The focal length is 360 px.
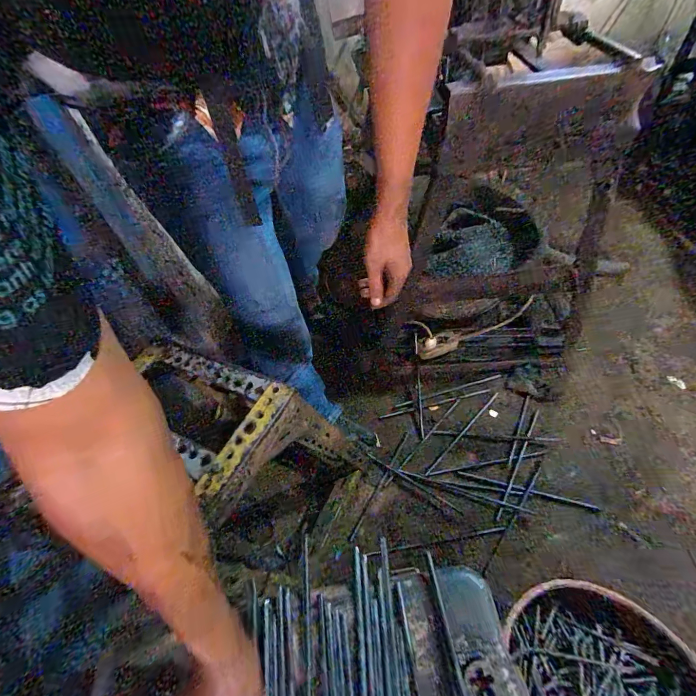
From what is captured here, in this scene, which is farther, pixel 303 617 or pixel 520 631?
pixel 520 631

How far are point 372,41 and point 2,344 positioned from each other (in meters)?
0.38

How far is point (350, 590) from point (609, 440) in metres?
0.77

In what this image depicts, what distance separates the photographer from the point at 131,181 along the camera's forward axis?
1.321ft

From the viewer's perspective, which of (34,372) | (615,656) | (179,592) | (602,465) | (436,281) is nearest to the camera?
(34,372)

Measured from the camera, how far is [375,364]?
103.7 centimetres

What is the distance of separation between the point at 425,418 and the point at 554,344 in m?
0.42

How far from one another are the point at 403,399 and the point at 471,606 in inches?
23.71

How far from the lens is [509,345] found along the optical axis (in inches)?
42.01

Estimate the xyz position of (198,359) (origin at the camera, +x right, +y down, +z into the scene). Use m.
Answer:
(-0.213, 0.017, 0.517)

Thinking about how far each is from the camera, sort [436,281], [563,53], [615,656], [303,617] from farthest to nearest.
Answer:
[436,281]
[563,53]
[615,656]
[303,617]

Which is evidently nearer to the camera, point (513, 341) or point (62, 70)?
point (62, 70)

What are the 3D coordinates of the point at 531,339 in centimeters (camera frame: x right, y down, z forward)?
(52.9, -2.3, 105.4)

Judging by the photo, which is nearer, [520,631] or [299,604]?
[299,604]

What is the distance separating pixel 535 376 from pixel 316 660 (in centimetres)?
85.5

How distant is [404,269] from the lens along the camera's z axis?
482 millimetres

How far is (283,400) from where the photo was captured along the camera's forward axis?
0.45 meters

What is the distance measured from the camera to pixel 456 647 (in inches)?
16.28

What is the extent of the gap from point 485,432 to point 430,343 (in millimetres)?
275

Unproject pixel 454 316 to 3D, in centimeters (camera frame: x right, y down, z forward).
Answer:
(32.9, -9.9, 112.8)

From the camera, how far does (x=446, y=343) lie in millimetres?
1095

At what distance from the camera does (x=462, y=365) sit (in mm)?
1068

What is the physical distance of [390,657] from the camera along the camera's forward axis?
1.370ft
